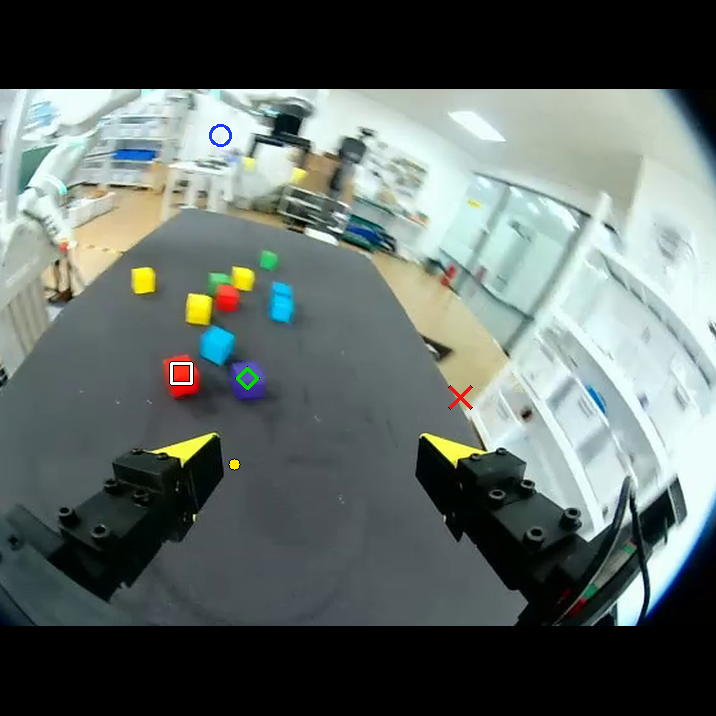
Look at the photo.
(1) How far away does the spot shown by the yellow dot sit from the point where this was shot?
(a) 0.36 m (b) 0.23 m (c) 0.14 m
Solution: b
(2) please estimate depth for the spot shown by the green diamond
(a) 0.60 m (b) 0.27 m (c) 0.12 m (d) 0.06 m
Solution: b
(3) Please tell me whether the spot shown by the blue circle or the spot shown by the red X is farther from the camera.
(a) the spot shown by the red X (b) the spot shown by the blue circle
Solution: b
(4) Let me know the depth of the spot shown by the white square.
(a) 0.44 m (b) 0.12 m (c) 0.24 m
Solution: c
